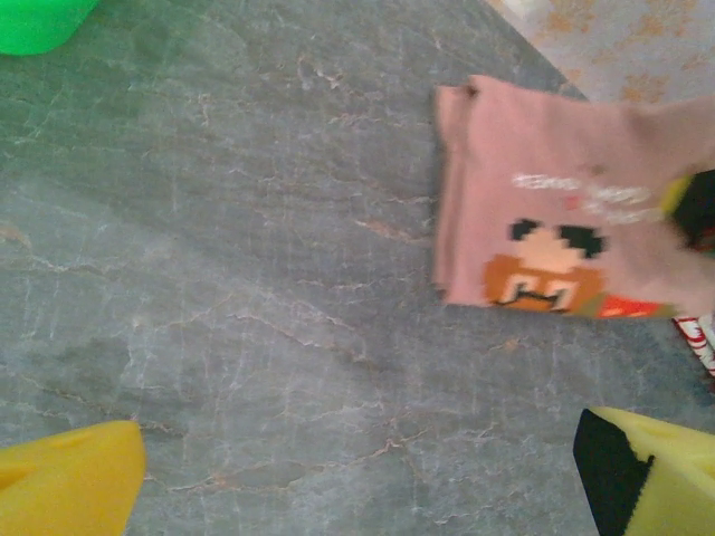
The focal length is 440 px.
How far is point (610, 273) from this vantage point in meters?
0.364

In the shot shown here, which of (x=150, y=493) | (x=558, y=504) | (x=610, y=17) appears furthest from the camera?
(x=610, y=17)

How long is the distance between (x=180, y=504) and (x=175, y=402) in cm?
5.7

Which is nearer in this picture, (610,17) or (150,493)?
(150,493)

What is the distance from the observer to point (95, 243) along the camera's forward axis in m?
0.251

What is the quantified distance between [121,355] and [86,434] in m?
0.188

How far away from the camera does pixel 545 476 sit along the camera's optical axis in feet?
1.287

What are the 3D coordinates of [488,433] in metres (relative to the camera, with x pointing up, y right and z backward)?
(-0.139, 0.115, -0.368)

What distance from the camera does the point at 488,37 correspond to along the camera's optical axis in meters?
0.463

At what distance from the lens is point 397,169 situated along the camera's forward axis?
0.370 meters

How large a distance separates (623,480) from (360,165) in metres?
0.303

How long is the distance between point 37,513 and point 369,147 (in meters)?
0.331

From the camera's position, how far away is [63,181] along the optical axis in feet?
0.815

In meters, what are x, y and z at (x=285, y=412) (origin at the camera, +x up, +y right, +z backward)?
(-0.094, -0.044, -0.288)

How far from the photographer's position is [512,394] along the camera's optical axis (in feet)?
1.278

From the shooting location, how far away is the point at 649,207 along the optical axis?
37.3cm

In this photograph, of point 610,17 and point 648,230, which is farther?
point 610,17

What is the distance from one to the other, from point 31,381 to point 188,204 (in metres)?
0.129

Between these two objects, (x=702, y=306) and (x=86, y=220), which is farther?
(x=702, y=306)

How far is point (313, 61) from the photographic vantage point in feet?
1.139

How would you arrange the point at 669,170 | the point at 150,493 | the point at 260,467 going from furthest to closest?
the point at 669,170, the point at 260,467, the point at 150,493

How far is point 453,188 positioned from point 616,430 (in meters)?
0.317

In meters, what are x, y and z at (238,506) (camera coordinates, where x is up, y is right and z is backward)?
(-0.144, -0.069, -0.264)
